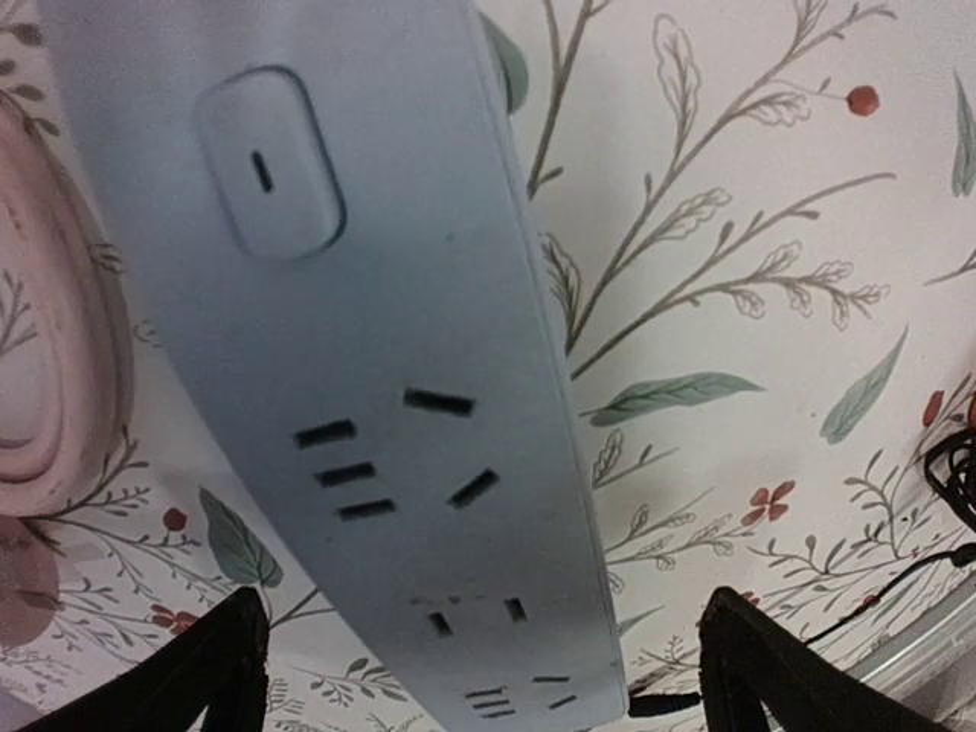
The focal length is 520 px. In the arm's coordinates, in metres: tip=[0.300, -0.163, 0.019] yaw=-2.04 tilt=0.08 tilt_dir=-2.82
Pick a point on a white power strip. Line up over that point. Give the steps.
White power strip: pixel (299, 160)
Where the gripper would land: (485, 627)
Gap right in the image ≈ -0.017 m
Gap up in the image ≈ 0.085 m
Image right, in the arm's axes = (cos(yaw), sin(yaw)) = (cos(-2.04), sin(-2.04)) = (-0.452, -0.892)
Image up, in the arm's axes = (-sin(yaw), cos(yaw)) = (0.892, -0.452)
Move = gap right × image right + gap up × image up = -0.017 × (-0.452, -0.892) + 0.085 × (0.892, -0.452) = (0.084, -0.023) m
New position = tip + move = (0.300, -0.163) + (0.084, -0.023) = (0.384, -0.186) m
Distance to move = √(0.084² + (-0.023)²) = 0.087 m
Lined up already (within 0.02 m)? 0.087 ≥ 0.02, so no
